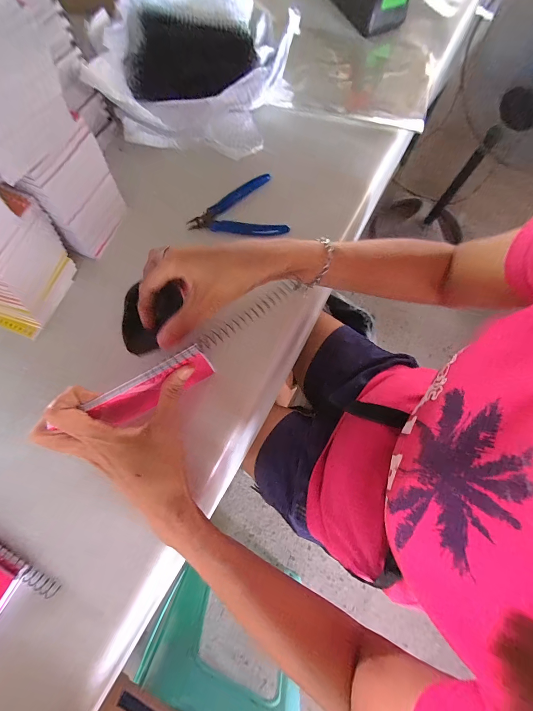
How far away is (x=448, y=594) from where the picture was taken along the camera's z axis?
0.611ft

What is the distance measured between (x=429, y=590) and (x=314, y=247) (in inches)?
10.81

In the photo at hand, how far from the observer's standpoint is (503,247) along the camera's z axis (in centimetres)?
28.7

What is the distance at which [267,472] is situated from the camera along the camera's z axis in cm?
46.8

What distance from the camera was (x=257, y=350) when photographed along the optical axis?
357mm

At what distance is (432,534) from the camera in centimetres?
21.5

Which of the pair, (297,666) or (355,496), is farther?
(355,496)

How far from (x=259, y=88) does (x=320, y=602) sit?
59.4 centimetres

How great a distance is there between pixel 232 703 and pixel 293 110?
900 mm

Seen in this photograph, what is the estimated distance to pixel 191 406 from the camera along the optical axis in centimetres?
31.7

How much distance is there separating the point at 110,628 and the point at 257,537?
0.816 m

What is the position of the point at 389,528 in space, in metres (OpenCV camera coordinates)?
(0.104, 0.146, 0.258)

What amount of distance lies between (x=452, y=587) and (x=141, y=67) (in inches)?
26.51

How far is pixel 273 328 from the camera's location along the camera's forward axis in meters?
0.356

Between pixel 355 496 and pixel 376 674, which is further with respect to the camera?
pixel 355 496

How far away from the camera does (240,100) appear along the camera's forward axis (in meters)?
0.404

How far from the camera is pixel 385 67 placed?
0.474 metres

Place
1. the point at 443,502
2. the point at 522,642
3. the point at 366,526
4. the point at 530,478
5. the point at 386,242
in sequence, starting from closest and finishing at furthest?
the point at 522,642 → the point at 530,478 → the point at 443,502 → the point at 386,242 → the point at 366,526

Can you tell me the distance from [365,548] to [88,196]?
0.510 m

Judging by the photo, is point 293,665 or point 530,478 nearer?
point 530,478

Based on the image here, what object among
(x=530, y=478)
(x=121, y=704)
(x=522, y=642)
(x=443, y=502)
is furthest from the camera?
(x=121, y=704)

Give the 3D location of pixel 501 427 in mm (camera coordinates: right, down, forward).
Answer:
(155, 48, 202)

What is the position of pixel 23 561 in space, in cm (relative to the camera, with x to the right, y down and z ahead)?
(-21.9, 18.6, 27.7)
